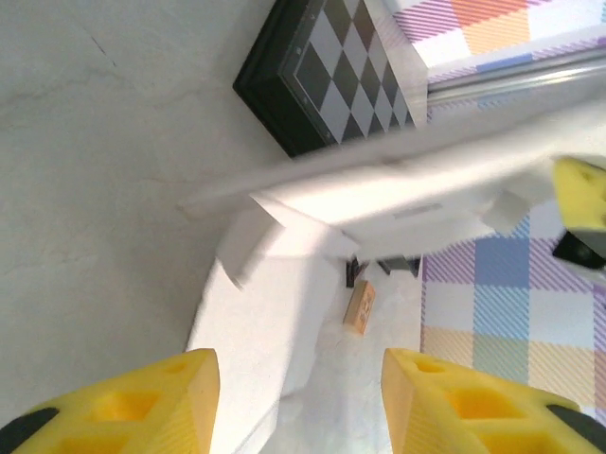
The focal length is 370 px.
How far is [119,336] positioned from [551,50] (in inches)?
30.35

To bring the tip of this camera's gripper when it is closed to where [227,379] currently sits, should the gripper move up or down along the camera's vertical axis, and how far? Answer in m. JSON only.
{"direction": "down", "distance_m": 0.077}

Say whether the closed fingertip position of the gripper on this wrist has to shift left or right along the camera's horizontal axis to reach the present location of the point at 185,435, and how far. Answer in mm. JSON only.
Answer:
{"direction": "left", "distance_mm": 21}

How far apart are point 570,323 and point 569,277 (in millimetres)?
74

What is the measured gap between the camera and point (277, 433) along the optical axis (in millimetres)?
324

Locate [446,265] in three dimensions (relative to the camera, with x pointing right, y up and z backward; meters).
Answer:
(0.289, -0.072, -0.720)

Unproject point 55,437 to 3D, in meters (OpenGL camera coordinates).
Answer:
(-0.037, -0.032, -0.056)

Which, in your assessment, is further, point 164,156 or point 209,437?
point 164,156

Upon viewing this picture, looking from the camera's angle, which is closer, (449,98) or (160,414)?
(160,414)

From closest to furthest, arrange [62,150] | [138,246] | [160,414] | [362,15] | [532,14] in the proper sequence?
[160,414] < [62,150] < [138,246] < [362,15] < [532,14]

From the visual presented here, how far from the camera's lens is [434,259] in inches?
28.93

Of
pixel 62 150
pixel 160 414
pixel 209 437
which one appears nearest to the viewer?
pixel 160 414

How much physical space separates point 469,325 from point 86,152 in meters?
0.686

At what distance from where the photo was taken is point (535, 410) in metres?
0.061

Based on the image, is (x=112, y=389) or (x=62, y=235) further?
(x=62, y=235)

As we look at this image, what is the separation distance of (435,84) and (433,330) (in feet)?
1.599

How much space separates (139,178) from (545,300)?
2.200ft

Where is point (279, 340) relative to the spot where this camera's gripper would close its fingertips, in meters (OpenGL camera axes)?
(-0.016, -0.063, -0.233)

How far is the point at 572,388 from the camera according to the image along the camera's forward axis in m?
0.587

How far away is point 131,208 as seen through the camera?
0.698 feet

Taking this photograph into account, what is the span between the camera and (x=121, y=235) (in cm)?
20.8

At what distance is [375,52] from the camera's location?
39.6cm

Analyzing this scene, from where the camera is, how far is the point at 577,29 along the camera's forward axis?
57.3 cm

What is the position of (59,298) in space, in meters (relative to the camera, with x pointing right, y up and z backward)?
(-0.118, -0.035, -0.181)

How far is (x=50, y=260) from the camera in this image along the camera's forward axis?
17.8 cm

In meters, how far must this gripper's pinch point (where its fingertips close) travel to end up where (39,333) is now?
0.149

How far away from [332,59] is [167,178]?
183mm
